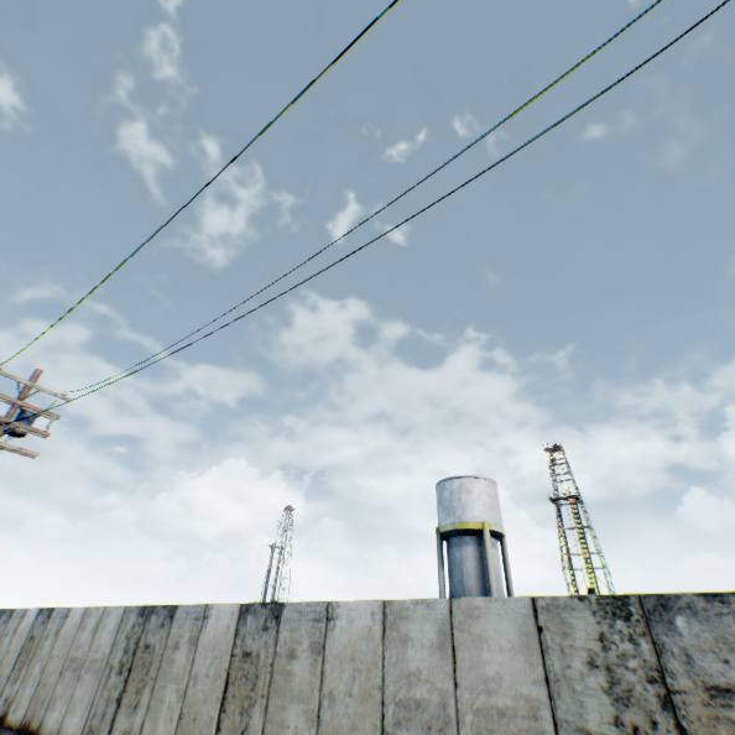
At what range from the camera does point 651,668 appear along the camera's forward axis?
14.3 ft

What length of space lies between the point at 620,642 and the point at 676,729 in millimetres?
764

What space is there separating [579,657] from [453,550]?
70.0 ft

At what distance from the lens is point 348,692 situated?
20.3ft

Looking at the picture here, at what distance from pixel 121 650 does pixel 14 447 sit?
6557 millimetres

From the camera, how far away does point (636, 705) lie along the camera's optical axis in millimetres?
4280

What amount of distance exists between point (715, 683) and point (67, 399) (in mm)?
16440

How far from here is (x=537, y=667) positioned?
16.2ft

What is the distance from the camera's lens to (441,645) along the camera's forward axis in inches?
225

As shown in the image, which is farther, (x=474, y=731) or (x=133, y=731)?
(x=133, y=731)

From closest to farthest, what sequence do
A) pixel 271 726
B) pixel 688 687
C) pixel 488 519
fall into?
pixel 688 687
pixel 271 726
pixel 488 519

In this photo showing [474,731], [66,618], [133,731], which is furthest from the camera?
[66,618]

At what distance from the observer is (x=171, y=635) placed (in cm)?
925

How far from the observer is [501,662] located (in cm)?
518

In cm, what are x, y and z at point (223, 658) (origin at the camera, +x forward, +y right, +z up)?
(799, -288, -592)

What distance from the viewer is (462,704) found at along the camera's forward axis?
206 inches

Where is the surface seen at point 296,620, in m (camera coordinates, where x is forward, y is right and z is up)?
(7.40, -1.32, -4.78)

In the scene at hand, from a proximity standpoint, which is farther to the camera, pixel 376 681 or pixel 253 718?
pixel 253 718

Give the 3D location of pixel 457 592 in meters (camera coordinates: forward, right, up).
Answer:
(23.02, 5.21, -13.23)

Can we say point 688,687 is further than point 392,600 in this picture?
No

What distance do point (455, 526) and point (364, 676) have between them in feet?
64.8

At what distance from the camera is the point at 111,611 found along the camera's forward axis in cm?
1121

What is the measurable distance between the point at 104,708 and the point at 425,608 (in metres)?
8.92
